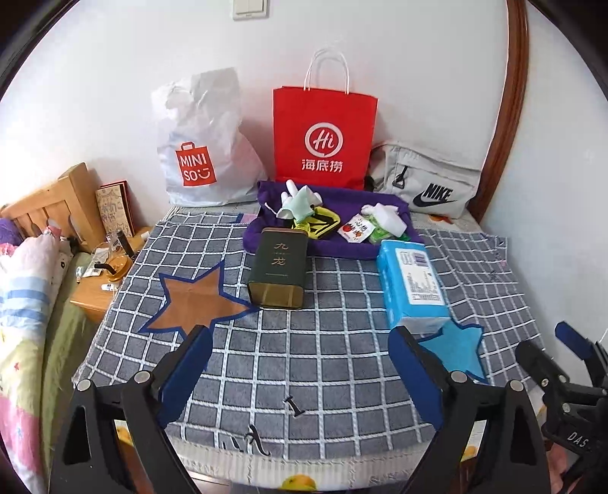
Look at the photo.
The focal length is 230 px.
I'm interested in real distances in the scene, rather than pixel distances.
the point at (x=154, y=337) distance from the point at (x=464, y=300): 0.54 m
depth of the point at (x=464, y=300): 0.36 m
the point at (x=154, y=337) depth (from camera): 0.29 m
